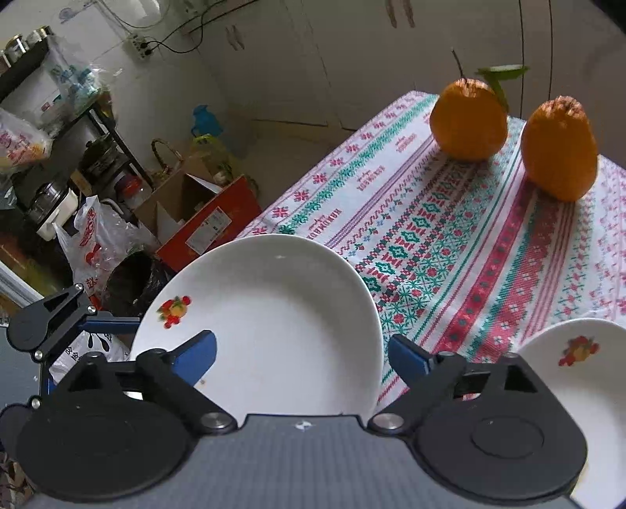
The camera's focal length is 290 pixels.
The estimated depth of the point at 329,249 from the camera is 7.1 in.
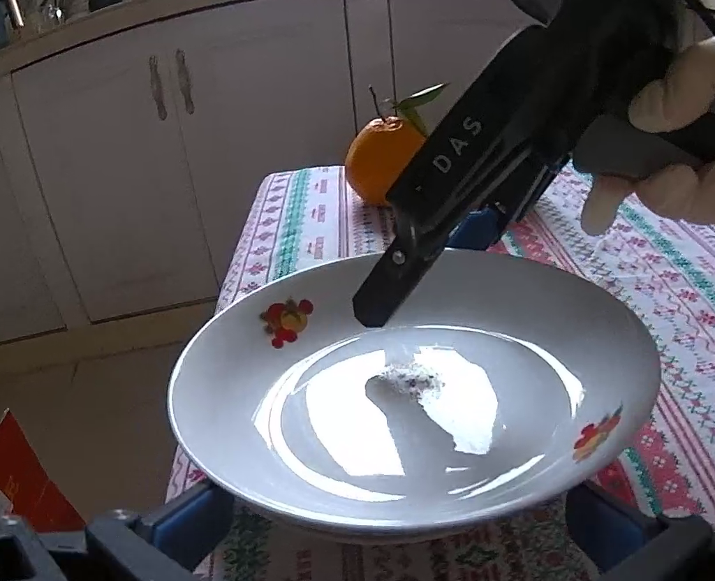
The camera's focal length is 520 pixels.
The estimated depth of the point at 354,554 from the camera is 7.2 in.
